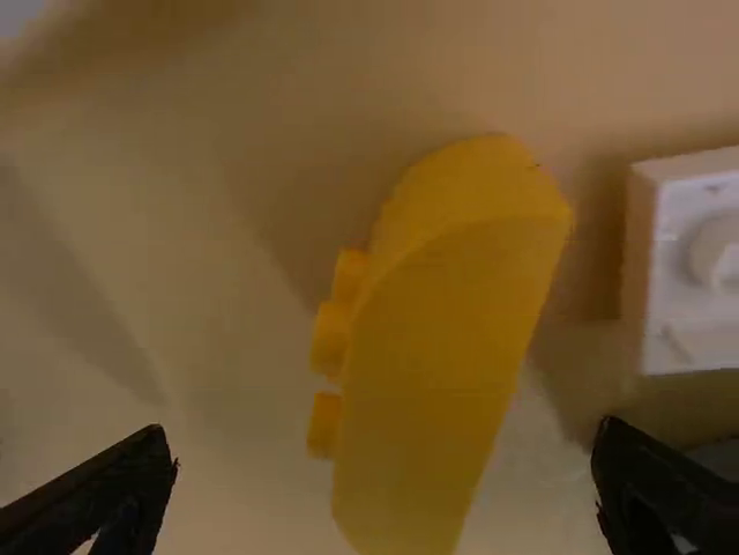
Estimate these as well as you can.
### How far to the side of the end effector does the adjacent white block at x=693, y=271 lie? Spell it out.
Four centimetres to the right.

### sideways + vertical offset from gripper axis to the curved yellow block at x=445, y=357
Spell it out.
One centimetre to the right; four centimetres up.

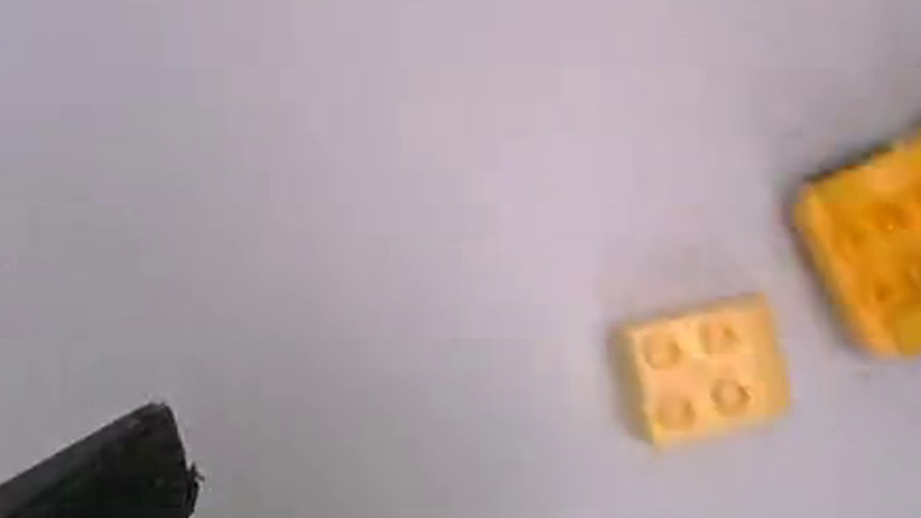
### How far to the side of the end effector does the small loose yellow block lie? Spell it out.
Three centimetres to the right.

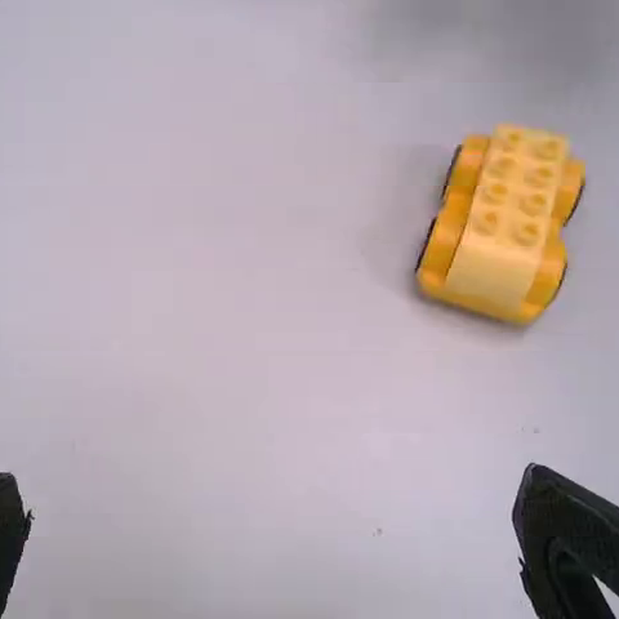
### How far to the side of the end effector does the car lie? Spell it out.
Ten centimetres to the right.

